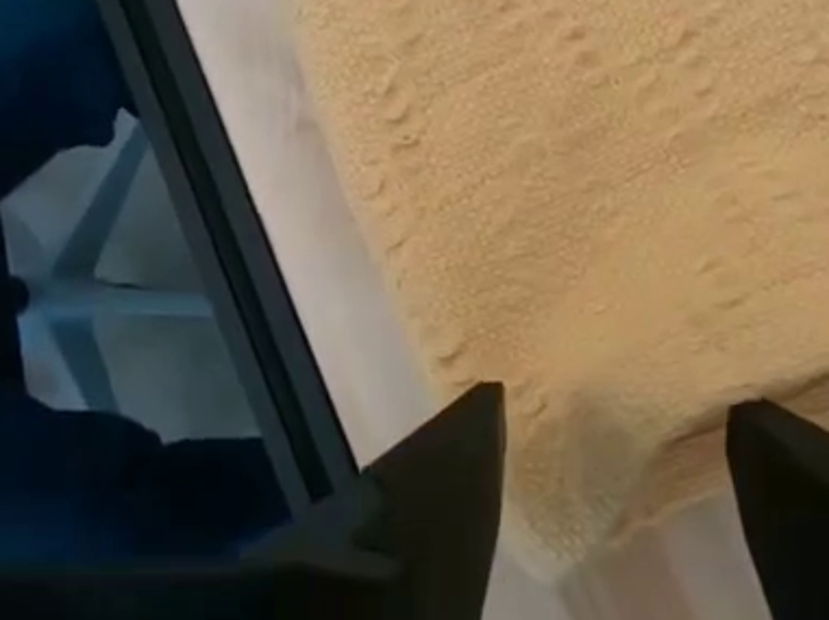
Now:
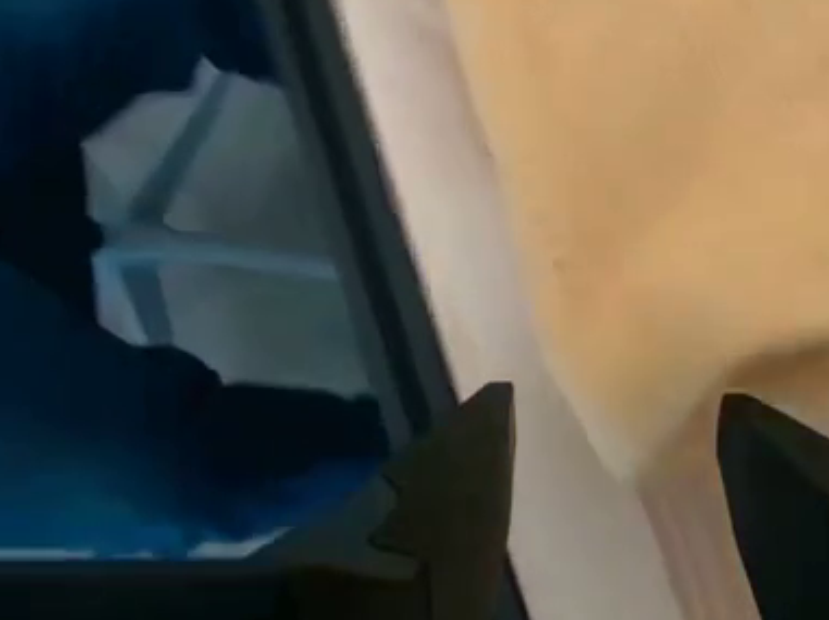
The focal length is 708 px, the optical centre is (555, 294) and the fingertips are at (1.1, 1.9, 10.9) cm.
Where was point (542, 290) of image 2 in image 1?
[431, 385]
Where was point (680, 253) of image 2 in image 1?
[570, 341]
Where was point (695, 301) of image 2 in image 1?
[590, 389]
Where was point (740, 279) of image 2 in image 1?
[633, 364]
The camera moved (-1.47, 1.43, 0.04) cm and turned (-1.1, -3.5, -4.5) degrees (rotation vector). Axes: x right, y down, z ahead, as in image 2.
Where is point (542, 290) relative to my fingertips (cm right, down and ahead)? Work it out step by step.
In image 1: (431, 385)
Lens distortion: small
With the camera's turn undone = (431, 385) rotated by (1.1, 3.5, 4.5) degrees = (469, 362)
Parallax in x = 469 - 542 = -73 px
Pixels from centre = 469 - 555 = -86 px
Depth = (focal length * move right - pixels from centre * move ahead) / parallax = (708 * (-1.47) - (-86) * 0.04) / (-73) = (-1040.76 - (-3.44)) / (-73) = -1037.32 / (-73) = 14.2 cm
Right of the camera = (x - centre x) * depth / focal length = (542 - 555) * 14.2 / 708 = -0.3 cm
Down from the camera = (y - centre y) * depth / focal length = (290 - 294) * 14.2 / 708 = -0.1 cm
From the fingertips = (right, down, depth) - fingertips = (-0.3, -0.1, 14.2) - (1.1, 1.9, 10.9) = (-1.4, -2.0, 3.3) cm
Would closing now pinch that exact spot? no
